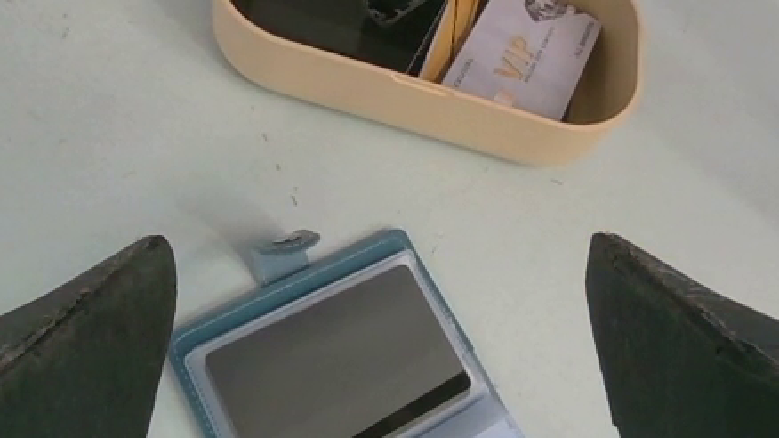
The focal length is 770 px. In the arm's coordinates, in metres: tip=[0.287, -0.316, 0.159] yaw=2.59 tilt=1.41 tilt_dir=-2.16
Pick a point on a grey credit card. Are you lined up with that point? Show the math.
Grey credit card: at (344, 376)
Spot straight below the gripper: (293, 406)
Gap right in the image ~ 0.017 m
Gap up in the image ~ 0.012 m
Image right, in the arm's axes = (cos(yaw), sin(yaw)) = (cos(2.59), sin(2.59)) = (-0.852, 0.524)
Image up, in the arm's axes = (-sin(yaw), cos(yaw)) = (-0.524, -0.852)
Move = gap right * image right + gap up * image up = 0.017 * (-0.852, 0.524) + 0.012 * (-0.524, -0.852) = (-0.021, -0.001) m
Target = tip + move = (0.287, -0.316) + (-0.021, -0.001) = (0.266, -0.317) m
Distance to move = sqrt((-0.021)**2 + (-0.001)**2) = 0.021 m
Lined up (within 0.02 m)? 0.021 >= 0.02, so no
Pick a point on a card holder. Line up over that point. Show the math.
Card holder: at (196, 353)
Spot straight below the gripper: (293, 406)
Gap right in the image ~ -0.035 m
Gap up in the image ~ 0.017 m
Image right, in the arm's axes = (cos(yaw), sin(yaw)) = (cos(2.59), sin(2.59)) = (-0.852, 0.524)
Image up, in the arm's axes = (-sin(yaw), cos(yaw)) = (-0.524, -0.852)
Move = gap right * image right + gap up * image up = -0.035 * (-0.852, 0.524) + 0.017 * (-0.524, -0.852) = (0.021, -0.033) m
Target = tip + move = (0.287, -0.316) + (0.021, -0.033) = (0.308, -0.349) m
Distance to move = sqrt(0.021**2 + (-0.033)**2) = 0.039 m
Lined up to begin with (within 0.02 m)? 0.039 >= 0.02, so no
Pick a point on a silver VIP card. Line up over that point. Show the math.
Silver VIP card: at (529, 50)
Spot straight below the gripper: (293, 406)
Gap right in the image ~ 0.096 m
Gap up in the image ~ 0.160 m
Image right, in the arm's axes = (cos(yaw), sin(yaw)) = (cos(2.59), sin(2.59)) = (-0.852, 0.524)
Image up, in the arm's axes = (-sin(yaw), cos(yaw)) = (-0.524, -0.852)
Move = gap right * image right + gap up * image up = 0.096 * (-0.852, 0.524) + 0.160 * (-0.524, -0.852) = (-0.166, -0.086) m
Target = tip + move = (0.287, -0.316) + (-0.166, -0.086) = (0.121, -0.402) m
Distance to move = sqrt((-0.166)**2 + (-0.086)**2) = 0.187 m
Lined up to begin with (within 0.02 m)? 0.187 >= 0.02, so no
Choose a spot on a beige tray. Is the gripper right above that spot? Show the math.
Beige tray: at (413, 93)
Spot straight below the gripper: (293, 406)
Gap right in the image ~ 0.037 m
Gap up in the image ~ 0.117 m
Image right, in the arm's axes = (cos(yaw), sin(yaw)) = (cos(2.59), sin(2.59)) = (-0.852, 0.524)
Image up, in the arm's axes = (-sin(yaw), cos(yaw)) = (-0.524, -0.852)
Move = gap right * image right + gap up * image up = 0.037 * (-0.852, 0.524) + 0.117 * (-0.524, -0.852) = (-0.093, -0.080) m
Target = tip + move = (0.287, -0.316) + (-0.093, -0.080) = (0.194, -0.396) m
Distance to move = sqrt((-0.093)**2 + (-0.080)**2) = 0.123 m
Lined up (within 0.02 m)? 0.123 >= 0.02, so no
